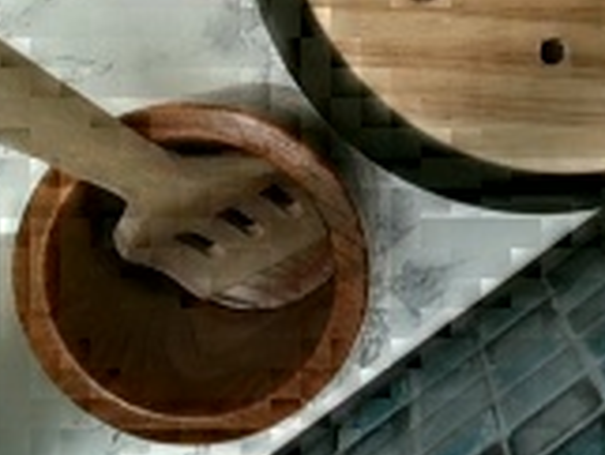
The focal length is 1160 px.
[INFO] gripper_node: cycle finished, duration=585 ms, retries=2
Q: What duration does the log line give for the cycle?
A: 585 ms
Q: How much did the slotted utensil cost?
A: The photo doesn't show its price, so I can't tell.
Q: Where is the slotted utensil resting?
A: In the round wooden container
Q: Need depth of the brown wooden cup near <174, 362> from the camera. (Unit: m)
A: around 0.356 m
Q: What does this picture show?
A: A slotted wooden utensil rests in a round wooden container on a pale marbled surface, with a round wooden object with a dark rim nearby and bluish-grey tiles in the corner.
